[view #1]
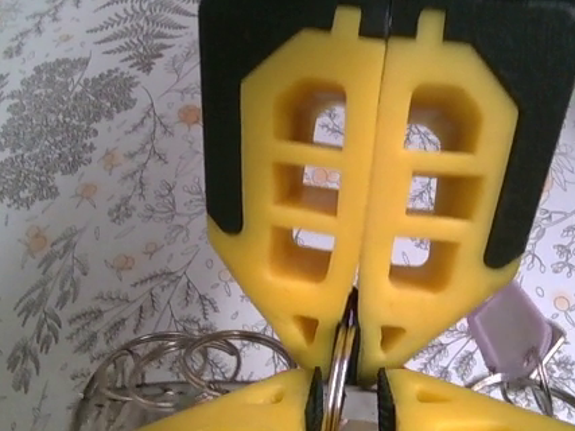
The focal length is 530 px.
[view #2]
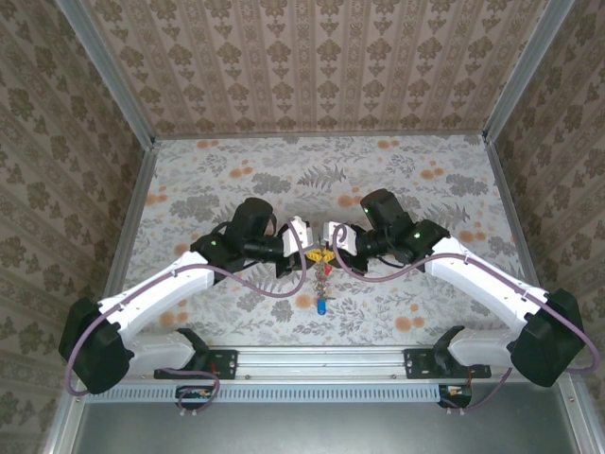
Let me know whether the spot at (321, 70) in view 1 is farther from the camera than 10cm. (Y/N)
N
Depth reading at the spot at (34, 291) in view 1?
34.1cm
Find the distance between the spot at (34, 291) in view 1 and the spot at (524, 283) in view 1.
30.0cm
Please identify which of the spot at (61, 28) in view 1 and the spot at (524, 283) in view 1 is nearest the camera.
The spot at (524, 283) in view 1
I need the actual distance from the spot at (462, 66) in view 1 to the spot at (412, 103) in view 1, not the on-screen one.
1.0cm
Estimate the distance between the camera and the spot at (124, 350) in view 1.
31.2cm
